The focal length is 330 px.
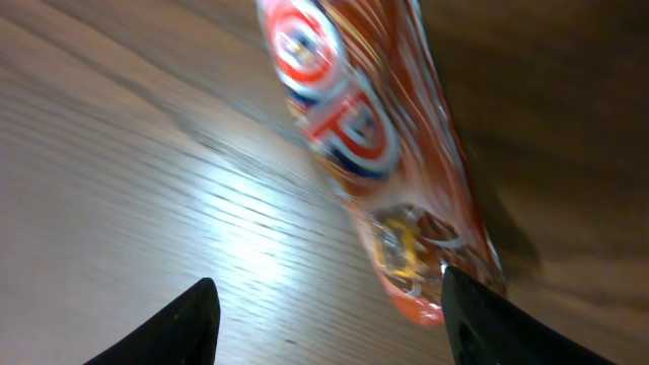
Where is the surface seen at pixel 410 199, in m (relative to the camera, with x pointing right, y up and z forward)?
(0.030, -0.006, 0.112)

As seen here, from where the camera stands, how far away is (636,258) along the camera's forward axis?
12.7 cm

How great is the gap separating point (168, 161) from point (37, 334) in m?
0.14

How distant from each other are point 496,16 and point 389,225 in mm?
79

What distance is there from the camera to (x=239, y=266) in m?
0.15

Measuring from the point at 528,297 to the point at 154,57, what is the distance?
7.15 inches

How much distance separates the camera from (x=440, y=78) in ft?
0.38

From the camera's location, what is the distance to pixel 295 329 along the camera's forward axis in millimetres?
160

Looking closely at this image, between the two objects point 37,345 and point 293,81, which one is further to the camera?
point 37,345

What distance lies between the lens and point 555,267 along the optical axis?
133mm

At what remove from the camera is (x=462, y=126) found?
0.396 feet

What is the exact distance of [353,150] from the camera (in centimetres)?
10.6

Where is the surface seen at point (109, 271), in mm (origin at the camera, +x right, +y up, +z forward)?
(-107, -45, 164)

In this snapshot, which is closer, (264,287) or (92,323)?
(264,287)

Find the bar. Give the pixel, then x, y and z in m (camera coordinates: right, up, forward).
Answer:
[374, 132], at (0.017, 0.015, 0.104)

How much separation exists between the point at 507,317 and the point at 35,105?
0.19 meters

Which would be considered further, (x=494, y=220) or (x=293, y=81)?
(x=494, y=220)

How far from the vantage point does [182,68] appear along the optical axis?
12.7 cm
